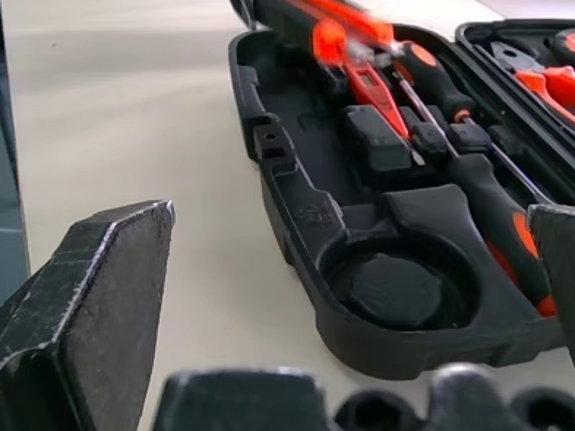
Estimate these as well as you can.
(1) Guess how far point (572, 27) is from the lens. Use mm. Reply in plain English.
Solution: About 375mm.
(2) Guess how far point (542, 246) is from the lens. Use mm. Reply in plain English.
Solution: Roughly 99mm from the viewpoint.
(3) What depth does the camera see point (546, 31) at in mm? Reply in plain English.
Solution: The camera is 370mm from point (546, 31).
